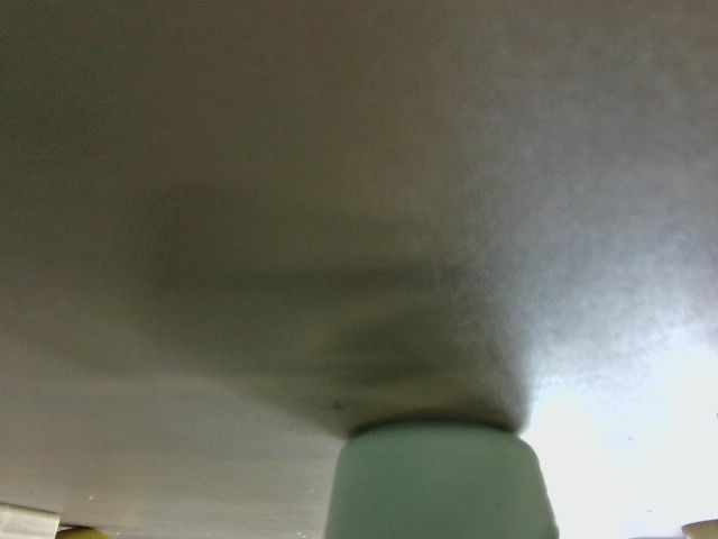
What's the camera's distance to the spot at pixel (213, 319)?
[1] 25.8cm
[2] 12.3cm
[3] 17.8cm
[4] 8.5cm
[4] 8.5cm
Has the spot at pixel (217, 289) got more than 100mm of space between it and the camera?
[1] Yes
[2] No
[2] No
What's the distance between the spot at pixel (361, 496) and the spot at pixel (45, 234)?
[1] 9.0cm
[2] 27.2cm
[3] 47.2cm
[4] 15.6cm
[1] 9.0cm
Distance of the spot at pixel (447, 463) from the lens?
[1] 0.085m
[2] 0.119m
[2] 0.119m
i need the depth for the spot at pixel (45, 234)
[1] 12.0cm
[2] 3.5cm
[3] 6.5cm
[3] 6.5cm
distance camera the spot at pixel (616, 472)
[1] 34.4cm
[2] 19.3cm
[2] 19.3cm
